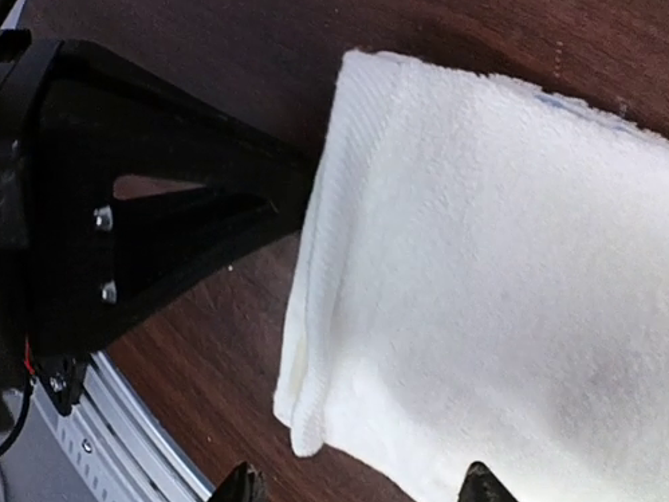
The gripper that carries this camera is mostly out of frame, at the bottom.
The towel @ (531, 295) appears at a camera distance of 115 millimetres.
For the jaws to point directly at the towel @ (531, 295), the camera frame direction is up.
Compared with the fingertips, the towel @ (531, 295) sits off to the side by 46 millimetres right.
